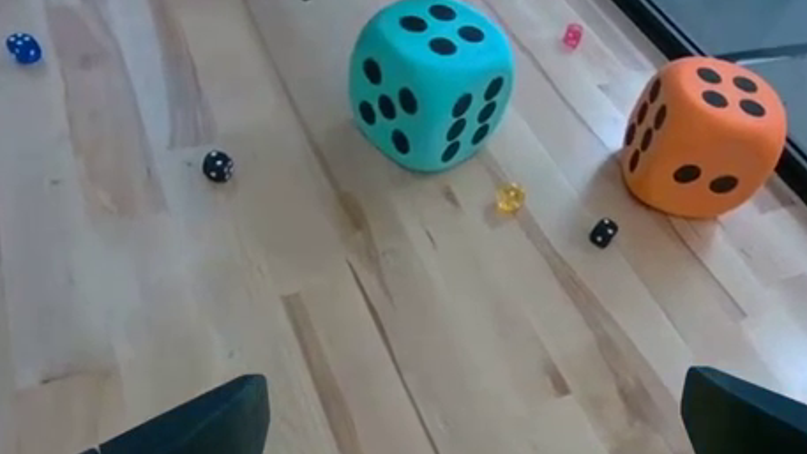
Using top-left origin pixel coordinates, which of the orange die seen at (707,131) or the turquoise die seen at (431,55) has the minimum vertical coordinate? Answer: The turquoise die
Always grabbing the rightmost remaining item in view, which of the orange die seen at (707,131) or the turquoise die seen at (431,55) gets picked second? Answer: The turquoise die
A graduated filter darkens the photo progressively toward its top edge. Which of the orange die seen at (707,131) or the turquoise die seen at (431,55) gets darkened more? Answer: The turquoise die
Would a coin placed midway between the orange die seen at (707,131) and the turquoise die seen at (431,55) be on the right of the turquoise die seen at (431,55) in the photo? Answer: Yes
